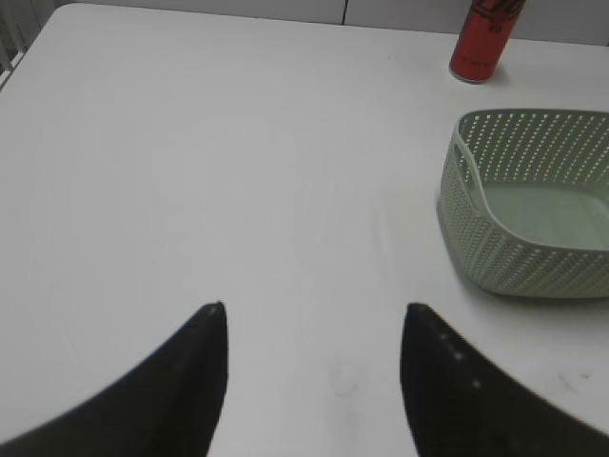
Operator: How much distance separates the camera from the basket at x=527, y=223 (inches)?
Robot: 17.0
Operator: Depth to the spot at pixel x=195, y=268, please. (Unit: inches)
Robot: 15.8
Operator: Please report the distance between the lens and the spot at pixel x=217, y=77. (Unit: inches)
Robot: 22.7
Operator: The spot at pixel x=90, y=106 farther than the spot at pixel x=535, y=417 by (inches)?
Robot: 18.0
